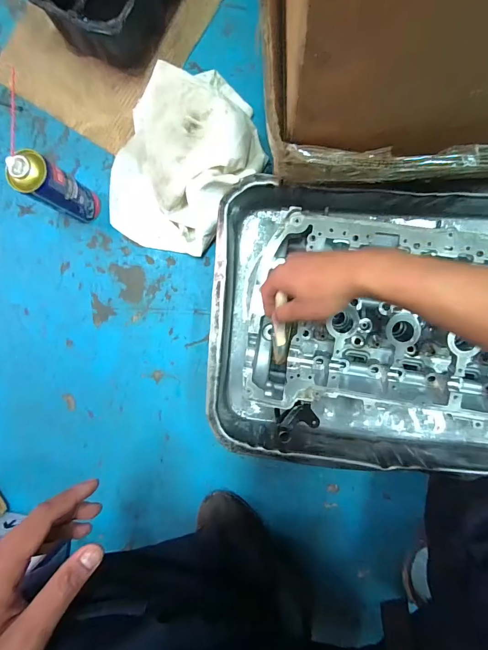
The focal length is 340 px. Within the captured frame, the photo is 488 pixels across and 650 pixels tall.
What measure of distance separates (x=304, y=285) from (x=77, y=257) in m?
0.501

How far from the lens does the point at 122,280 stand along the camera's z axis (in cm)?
64.9

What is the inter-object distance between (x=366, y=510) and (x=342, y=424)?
0.172 meters

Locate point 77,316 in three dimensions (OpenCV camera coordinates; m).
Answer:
(-0.320, -0.017, 0.654)

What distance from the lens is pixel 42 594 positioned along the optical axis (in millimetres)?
229

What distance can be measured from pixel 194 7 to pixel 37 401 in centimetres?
81.2

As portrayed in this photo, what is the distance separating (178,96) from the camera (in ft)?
1.856

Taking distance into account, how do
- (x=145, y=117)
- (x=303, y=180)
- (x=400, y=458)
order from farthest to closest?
(x=145, y=117) > (x=400, y=458) > (x=303, y=180)

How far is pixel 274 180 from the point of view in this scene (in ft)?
1.679

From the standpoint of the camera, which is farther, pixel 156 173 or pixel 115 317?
pixel 115 317

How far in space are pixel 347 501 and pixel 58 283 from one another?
0.688 meters

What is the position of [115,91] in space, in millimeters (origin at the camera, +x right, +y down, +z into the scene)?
(-244, -443, 644)

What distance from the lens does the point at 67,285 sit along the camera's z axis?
0.659 m

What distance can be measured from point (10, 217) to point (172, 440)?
0.539 m

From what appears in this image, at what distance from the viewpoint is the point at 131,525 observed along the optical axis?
650mm

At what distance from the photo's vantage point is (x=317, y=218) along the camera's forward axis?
48.0 cm

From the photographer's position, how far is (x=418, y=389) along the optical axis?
0.516m

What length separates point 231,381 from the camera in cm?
62.5

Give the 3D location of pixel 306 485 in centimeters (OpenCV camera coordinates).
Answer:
(11.5, 29.6, 62.6)

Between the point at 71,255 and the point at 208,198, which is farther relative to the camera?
the point at 71,255

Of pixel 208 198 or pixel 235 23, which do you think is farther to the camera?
pixel 235 23

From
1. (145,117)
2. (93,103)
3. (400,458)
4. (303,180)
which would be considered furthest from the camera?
(93,103)

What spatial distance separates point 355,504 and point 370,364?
292 millimetres
